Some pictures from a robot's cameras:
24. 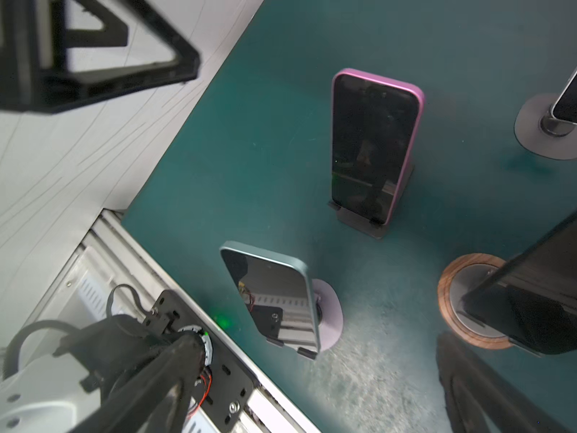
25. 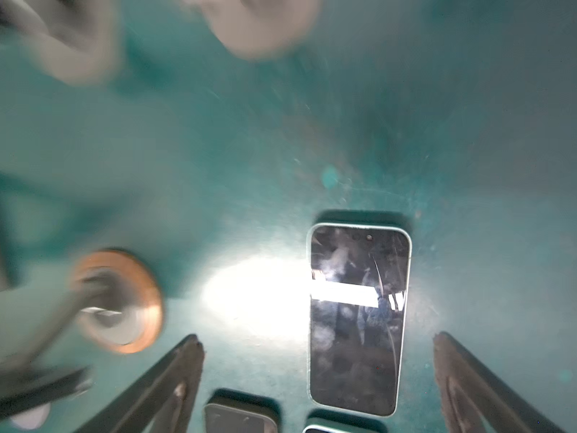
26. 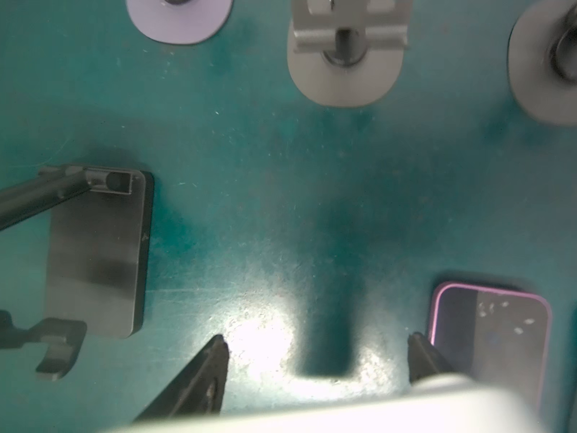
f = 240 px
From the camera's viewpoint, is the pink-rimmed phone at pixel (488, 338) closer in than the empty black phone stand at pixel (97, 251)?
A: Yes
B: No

A

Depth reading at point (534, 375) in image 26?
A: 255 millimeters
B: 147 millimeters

B

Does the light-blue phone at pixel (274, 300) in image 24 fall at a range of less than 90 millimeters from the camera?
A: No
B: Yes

A

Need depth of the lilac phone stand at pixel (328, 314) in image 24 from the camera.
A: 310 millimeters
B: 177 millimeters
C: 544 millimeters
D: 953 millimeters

A

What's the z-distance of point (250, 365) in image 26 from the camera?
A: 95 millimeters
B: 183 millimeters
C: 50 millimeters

B

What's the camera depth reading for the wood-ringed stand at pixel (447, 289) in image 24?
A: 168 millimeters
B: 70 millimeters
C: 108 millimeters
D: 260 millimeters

D

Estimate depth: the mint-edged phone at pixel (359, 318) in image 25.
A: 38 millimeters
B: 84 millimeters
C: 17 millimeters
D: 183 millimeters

D

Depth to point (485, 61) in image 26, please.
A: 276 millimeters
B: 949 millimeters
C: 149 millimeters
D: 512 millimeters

C

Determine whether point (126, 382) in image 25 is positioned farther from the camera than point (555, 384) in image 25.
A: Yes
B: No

A

